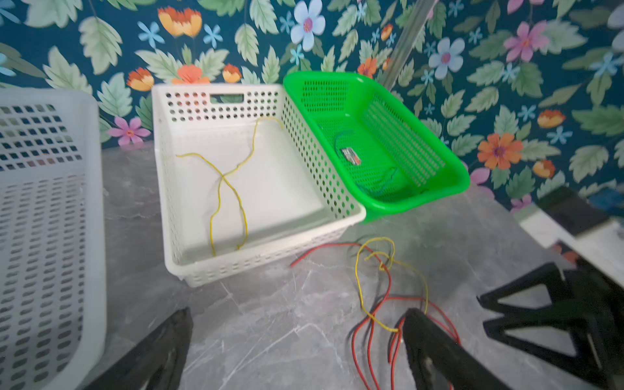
lateral offset of the white basket located at 53,277 from the gripper fingers? Report lengths in inches. Roughly is fine. Tell me briefly. Answer: Should be 12 in left.
Would the hand remain short of the white basket located at 53,277 following a 2.7 in forward move along its axis? Answer: Yes
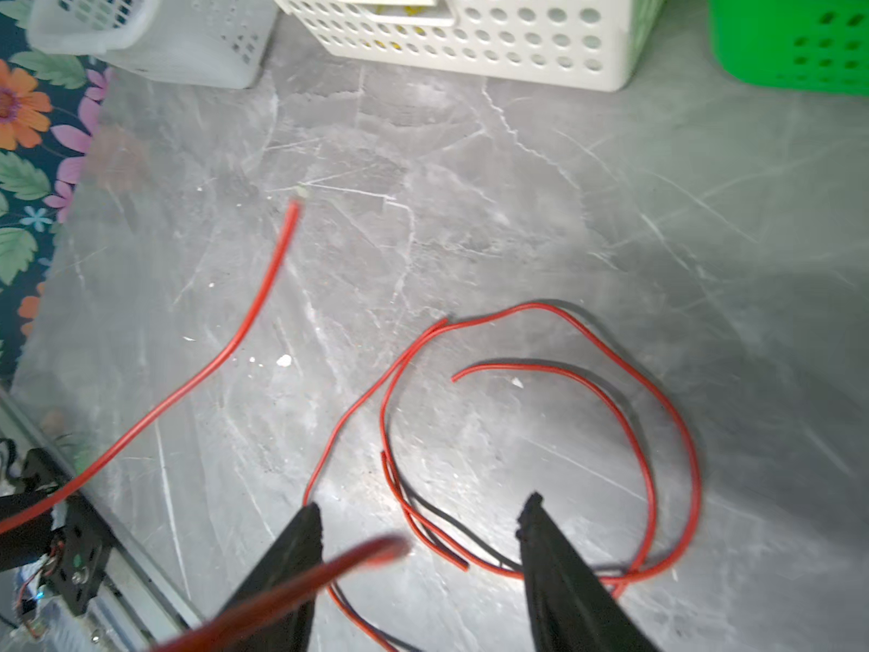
lateral offset of the white basket located at 199,42 from the gripper fingers? Report lengths in inches. Roughly is fine. Tell me briefly. Answer: Should be 7 in left.
Would the hand remain short of the green basket located at 840,46 following a 6 in forward move along its axis? Answer: No
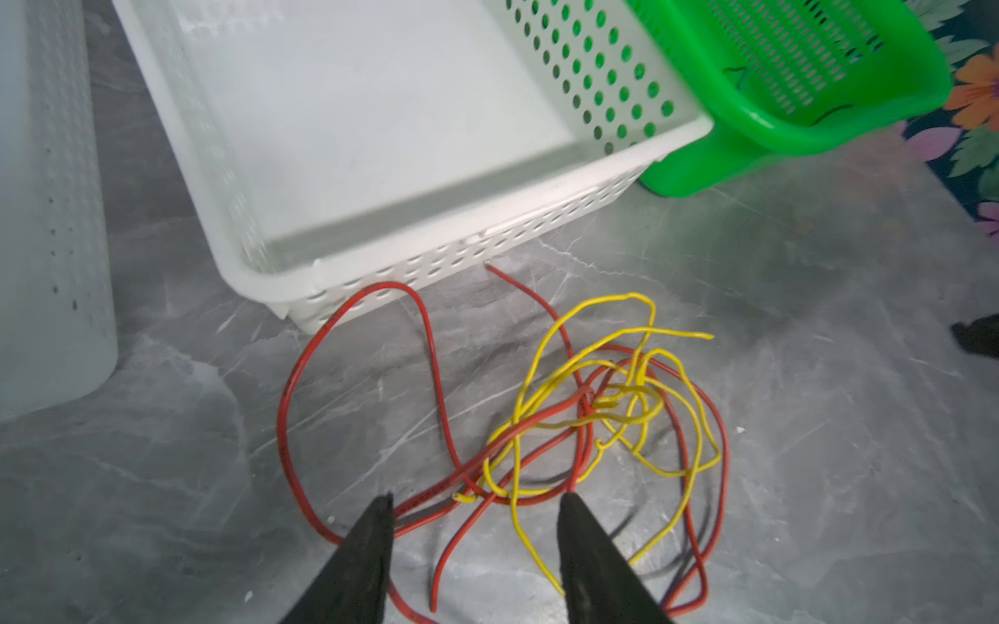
Would the hand remain short of the white basket located at 390,137 following a 5 in forward move along its axis? Answer: Yes
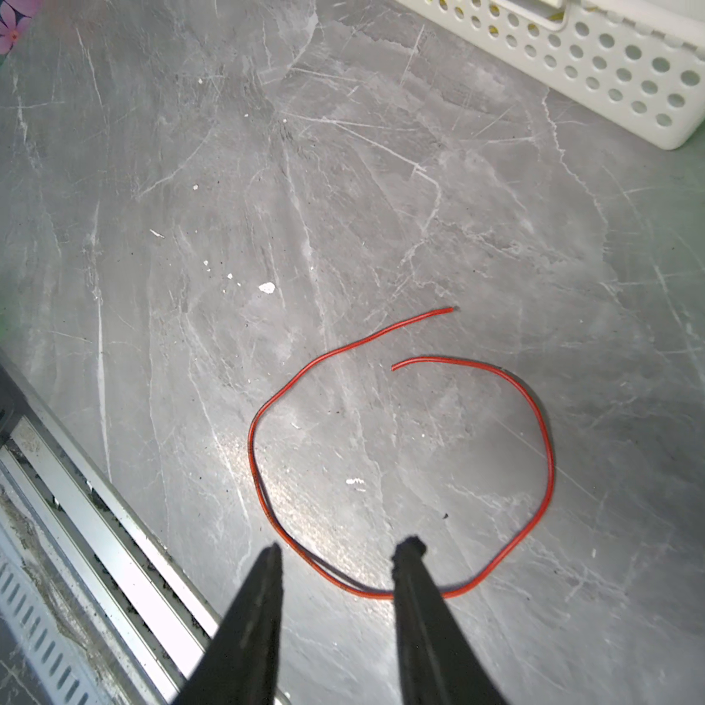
Would the hand remain short of the white basket located at 651,81 following a 3 in forward move along its axis? Answer: Yes
